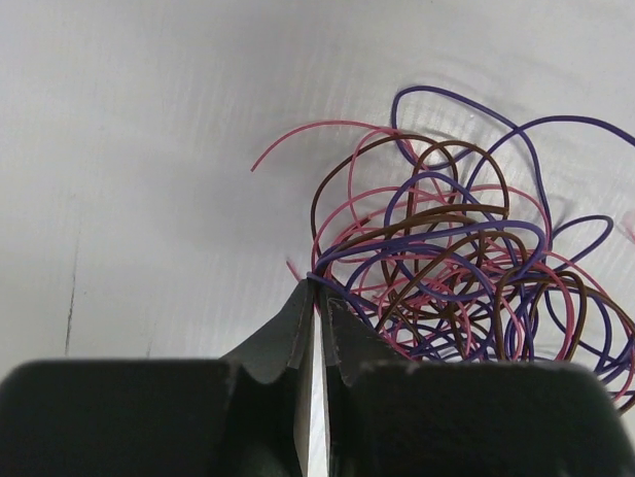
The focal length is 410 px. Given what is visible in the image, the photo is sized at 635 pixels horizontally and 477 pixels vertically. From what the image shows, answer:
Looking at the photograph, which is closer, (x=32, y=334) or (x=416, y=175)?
(x=416, y=175)

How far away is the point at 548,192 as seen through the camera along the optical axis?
171mm

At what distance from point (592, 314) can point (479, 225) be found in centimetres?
8.6

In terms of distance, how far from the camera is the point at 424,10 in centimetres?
15.4

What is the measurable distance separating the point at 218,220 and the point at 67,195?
69mm

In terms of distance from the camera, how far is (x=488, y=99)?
0.530 feet

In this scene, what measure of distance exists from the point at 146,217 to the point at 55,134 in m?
0.051

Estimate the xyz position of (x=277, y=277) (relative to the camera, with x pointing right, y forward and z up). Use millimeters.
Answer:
(-20, 187, -19)

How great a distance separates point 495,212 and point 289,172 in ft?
0.287

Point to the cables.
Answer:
[453,268]

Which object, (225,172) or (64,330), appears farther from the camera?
(64,330)

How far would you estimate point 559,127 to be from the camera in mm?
164

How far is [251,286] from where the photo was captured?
0.189 m

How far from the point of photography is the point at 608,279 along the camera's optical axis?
181 millimetres

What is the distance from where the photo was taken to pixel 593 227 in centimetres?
17.4

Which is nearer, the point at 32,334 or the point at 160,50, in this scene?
the point at 160,50

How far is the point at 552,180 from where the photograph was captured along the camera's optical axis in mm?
169

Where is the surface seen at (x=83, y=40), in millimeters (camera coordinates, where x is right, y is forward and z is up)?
(-95, 160, 80)
